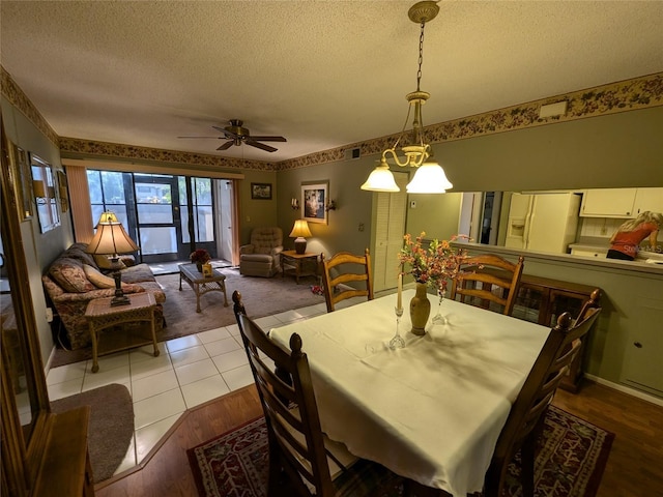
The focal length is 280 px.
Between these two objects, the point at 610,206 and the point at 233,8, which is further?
the point at 610,206

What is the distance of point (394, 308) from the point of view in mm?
1879

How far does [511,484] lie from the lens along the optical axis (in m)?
1.48

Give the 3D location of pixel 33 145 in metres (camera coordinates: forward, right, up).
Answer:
(2.78, -2.95, 1.02)

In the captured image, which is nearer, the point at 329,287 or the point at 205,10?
the point at 205,10

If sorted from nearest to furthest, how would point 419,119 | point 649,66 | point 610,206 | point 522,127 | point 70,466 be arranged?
point 70,466 < point 419,119 < point 649,66 < point 522,127 < point 610,206

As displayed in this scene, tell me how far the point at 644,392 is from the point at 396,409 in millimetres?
2535

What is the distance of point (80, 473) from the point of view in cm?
77

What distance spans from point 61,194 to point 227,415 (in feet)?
13.5

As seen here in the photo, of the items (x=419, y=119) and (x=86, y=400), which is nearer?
(x=419, y=119)

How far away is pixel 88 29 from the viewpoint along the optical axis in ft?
5.17

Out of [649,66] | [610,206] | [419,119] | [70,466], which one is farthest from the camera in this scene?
[610,206]

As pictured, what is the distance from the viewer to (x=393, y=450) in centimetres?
88

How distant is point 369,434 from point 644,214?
3090 millimetres

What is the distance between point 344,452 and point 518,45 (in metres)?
2.33

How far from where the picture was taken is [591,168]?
229cm

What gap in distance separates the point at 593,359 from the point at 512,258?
1.01m

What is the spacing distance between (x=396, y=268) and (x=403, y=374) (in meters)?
3.56

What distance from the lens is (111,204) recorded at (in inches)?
222

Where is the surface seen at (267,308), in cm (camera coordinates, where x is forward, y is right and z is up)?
(382, -87, -81)

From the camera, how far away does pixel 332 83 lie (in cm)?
220

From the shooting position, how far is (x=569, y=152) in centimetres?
238

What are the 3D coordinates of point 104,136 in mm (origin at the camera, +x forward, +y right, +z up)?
(4203, -3406, 1683)
